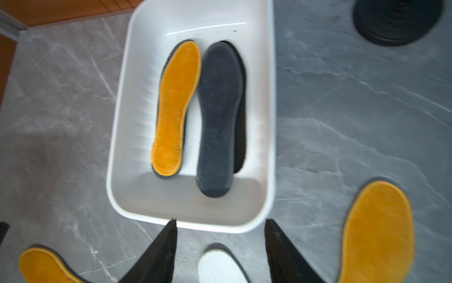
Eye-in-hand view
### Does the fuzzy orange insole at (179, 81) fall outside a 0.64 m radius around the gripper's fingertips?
no

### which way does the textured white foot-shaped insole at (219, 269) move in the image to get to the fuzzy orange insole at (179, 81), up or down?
up

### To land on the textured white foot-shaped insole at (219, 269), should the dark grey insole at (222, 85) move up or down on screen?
down

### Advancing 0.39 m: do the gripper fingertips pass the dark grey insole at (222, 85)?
yes

